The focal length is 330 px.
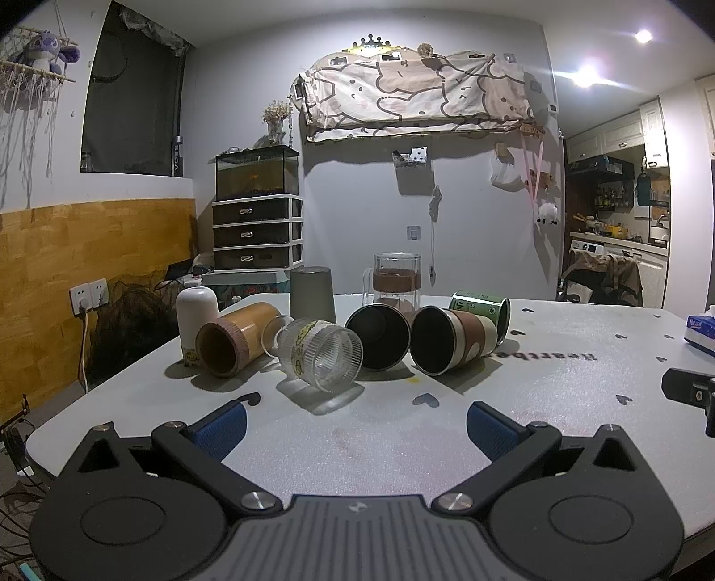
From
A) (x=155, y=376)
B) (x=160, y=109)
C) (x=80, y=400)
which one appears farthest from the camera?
(x=160, y=109)

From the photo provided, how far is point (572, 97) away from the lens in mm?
1632

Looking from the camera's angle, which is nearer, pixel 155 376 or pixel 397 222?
pixel 155 376

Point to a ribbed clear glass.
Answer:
[320,354]

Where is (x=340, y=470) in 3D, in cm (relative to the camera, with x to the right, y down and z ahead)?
(-1.2, 11.4, 24.5)

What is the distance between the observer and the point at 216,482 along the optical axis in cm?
6.6

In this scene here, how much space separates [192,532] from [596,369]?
0.50m

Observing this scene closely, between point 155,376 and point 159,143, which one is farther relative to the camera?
point 159,143

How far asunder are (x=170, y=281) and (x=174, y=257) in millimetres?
185

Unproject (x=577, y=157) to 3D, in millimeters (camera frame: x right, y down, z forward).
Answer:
(2281, -1743, 2543)

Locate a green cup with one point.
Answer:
(481, 309)

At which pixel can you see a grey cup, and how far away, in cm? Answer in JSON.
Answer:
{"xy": [311, 294], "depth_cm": 46.9}

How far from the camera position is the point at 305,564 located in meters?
0.04

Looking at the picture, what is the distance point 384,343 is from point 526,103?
1269 millimetres

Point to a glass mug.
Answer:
(396, 281)

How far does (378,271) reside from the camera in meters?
0.50

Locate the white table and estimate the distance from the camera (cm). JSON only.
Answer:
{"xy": [558, 392], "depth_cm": 33.5}

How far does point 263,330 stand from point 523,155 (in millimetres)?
1284

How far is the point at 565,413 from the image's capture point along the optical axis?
0.30 metres

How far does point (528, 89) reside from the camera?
39.67 inches

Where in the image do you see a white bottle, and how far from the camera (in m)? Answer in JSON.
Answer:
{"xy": [196, 313], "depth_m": 0.405}

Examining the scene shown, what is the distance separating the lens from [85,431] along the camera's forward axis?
10.03 inches

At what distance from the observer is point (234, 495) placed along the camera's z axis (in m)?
0.06
